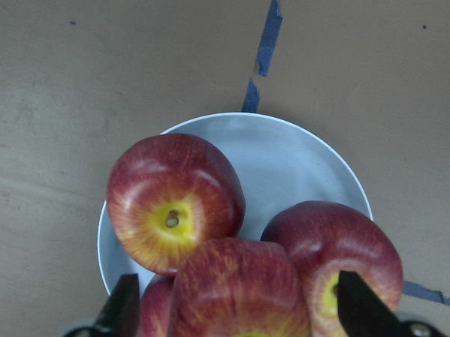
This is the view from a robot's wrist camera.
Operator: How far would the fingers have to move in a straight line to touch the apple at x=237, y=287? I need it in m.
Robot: Around 0.039 m
